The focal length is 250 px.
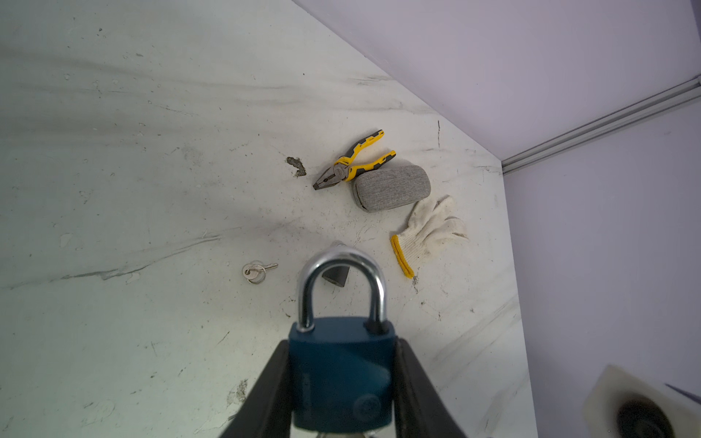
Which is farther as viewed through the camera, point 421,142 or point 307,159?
point 421,142

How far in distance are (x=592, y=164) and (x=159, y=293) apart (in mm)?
848

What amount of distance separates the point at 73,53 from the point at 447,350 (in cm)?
57.9

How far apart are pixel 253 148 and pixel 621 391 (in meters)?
0.34

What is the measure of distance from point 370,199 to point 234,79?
23.2 cm

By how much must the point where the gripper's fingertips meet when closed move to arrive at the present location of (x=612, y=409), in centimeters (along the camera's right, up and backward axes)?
(11.4, -2.6, -1.0)

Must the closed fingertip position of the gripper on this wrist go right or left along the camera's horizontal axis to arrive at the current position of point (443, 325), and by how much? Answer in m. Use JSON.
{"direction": "right", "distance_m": 0.169}

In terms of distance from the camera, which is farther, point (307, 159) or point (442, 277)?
point (442, 277)

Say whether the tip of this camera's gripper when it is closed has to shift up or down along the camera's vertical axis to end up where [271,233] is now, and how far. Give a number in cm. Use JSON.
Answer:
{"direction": "up", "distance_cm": 3.1}

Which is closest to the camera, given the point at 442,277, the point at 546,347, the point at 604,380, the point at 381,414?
the point at 381,414

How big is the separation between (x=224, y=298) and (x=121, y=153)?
0.16m

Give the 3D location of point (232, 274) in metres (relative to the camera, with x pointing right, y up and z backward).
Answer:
(-0.119, -0.058, -0.261)

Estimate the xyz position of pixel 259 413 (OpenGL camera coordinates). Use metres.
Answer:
(-0.021, -0.047, -0.062)

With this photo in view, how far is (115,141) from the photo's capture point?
0.23 metres

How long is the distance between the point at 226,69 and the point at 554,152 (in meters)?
0.77

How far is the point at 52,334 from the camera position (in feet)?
0.61

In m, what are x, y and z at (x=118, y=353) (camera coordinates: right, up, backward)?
(-0.185, -0.105, -0.201)

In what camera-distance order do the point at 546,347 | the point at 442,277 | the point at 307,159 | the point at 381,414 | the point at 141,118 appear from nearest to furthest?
the point at 381,414, the point at 141,118, the point at 307,159, the point at 442,277, the point at 546,347

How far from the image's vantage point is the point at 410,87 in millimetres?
535

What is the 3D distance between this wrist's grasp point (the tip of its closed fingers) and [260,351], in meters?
0.20

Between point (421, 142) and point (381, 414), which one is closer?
point (381, 414)

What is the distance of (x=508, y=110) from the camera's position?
0.58 m

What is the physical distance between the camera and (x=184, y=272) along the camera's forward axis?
0.785 ft

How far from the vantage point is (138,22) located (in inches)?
10.69

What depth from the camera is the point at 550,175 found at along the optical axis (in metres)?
0.64

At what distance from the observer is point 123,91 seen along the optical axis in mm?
248

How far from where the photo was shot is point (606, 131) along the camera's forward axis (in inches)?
22.24
